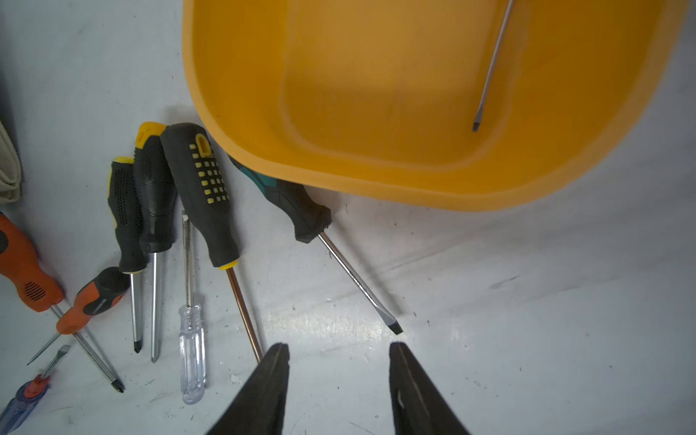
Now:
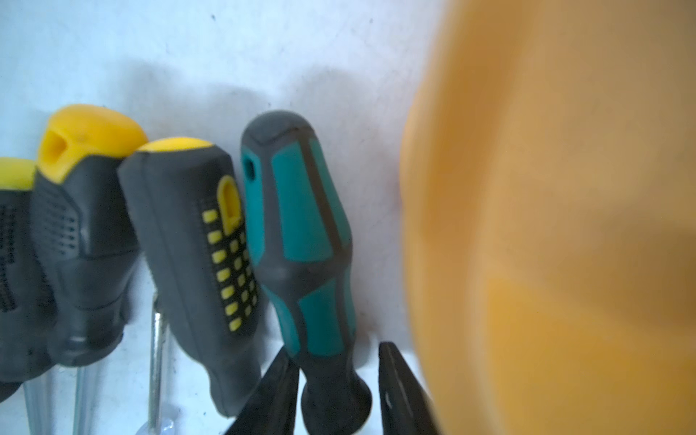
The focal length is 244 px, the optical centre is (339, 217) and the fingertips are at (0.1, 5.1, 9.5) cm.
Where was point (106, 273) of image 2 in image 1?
[161, 193]
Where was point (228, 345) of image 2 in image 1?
[208, 211]
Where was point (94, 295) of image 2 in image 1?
[157, 206]
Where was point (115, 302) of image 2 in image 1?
[167, 216]
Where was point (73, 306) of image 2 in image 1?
[149, 213]
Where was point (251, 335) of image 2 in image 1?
[224, 213]
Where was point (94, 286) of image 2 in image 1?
[157, 201]
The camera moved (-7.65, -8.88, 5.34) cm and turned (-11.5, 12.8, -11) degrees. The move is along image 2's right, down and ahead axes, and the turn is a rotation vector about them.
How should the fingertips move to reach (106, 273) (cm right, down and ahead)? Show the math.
Same point in image 1: (161, 193)
Lens distortion: small
Without the rotation = (161, 193) rotated by (11.5, -12.8, 11) degrees = (59, 79)
Parallax in y = 79 - 273 = -194 px
Pixels from centre = 79 - 217 = -138 px
Depth = (focal length × move down - pixels from centre × move ahead) / parallax = (244 × (-8.88) - (-138) × 5.34) / (-194) = (-2166.72 - (-736.92)) / (-194) = -1429.8 / (-194) = 7.4 cm
Right of the camera = (x - centre x) × depth / focal length = (106 - 339) × 7.4 / 244 = -7.1 cm
Down from the camera = (y - centre y) × depth / focal length = (273 - 217) × 7.4 / 244 = 1.7 cm
From the fingertips = (right, down, depth) - fingertips = (-7.1, 1.7, 7.4) - (0.1, 5.1, 9.5) = (-7.2, -3.4, -2.1) cm
Is that point where the fingertips would close? no
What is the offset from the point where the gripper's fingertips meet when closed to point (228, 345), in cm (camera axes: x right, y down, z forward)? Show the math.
Same point in image 1: (208, 211)
Lens distortion: small
Without the rotation = (208, 211) rotated by (11.5, -12.8, 11) degrees = (129, 119)
Parallax in y = 119 - 345 = -226 px
Pixels from centre = 119 - 217 = -98 px
Depth = (focal length × move down - pixels from centre × move ahead) / parallax = (244 × (-8.88) - (-98) × 5.34) / (-226) = (-2166.72 - (-523.32)) / (-226) = -1643.4 / (-226) = 7.3 cm
Right of the camera ≈ -3.3 cm
Down from the camera ≈ 3.6 cm
From the fingertips = (right, down, depth) - fingertips = (-3.3, 3.6, 7.3) - (0.1, 5.1, 9.5) = (-3.4, -1.5, -2.2) cm
Is that point where the fingertips would close? no
